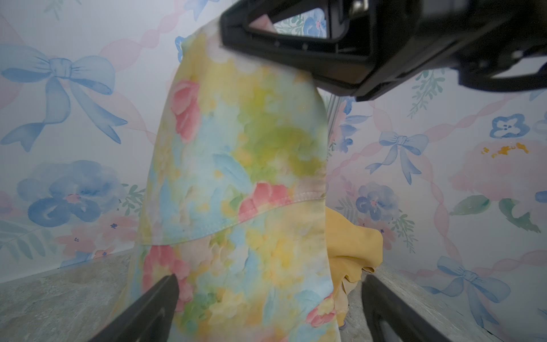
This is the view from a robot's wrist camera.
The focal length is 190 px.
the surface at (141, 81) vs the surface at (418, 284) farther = the surface at (418, 284)
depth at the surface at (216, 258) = 12.0 cm
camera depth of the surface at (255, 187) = 12.5 cm
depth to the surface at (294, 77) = 11.3 cm
